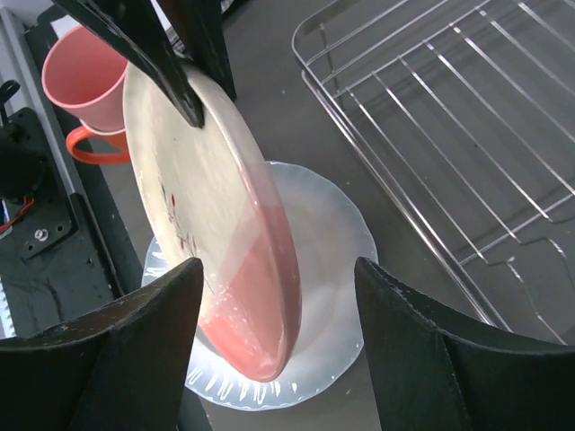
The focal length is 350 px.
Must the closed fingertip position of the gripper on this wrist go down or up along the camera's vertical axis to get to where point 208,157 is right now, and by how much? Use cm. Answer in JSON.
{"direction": "up", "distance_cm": 5.2}

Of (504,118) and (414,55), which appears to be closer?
(504,118)

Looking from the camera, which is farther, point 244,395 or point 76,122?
point 76,122

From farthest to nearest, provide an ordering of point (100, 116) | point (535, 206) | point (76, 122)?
point (76, 122)
point (535, 206)
point (100, 116)

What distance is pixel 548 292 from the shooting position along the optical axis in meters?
0.285

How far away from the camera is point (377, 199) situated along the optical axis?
0.335 meters

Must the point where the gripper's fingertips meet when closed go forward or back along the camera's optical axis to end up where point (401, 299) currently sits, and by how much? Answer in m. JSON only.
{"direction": "back", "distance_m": 0.051}

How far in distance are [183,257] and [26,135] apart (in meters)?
0.332

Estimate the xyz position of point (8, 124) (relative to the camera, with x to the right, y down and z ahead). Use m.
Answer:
(-0.358, -0.121, 0.447)

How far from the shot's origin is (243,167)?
133 mm

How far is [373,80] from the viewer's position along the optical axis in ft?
1.209

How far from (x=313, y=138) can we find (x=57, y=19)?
435 millimetres

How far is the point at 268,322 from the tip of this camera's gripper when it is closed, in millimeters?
51

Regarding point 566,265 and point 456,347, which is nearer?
point 456,347

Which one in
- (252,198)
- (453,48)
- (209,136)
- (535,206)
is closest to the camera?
(252,198)

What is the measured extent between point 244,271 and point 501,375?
6.04 inches

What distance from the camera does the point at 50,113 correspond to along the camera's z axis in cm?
45.6

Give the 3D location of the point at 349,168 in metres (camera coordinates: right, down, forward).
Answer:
(0.061, -0.050, 0.349)

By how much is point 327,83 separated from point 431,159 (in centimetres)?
13.8

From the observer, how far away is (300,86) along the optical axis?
1.266ft

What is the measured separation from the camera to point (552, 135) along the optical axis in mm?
316

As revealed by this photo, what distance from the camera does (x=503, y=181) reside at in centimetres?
31.4

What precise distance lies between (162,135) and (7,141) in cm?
27.2

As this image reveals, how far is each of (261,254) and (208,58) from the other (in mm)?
89

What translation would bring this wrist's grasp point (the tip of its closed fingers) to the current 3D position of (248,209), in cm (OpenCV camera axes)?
(-1.5, -2.4, 1.6)

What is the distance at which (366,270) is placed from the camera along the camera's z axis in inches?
5.16

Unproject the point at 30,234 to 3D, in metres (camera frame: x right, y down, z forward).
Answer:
(-0.292, 0.019, 0.396)
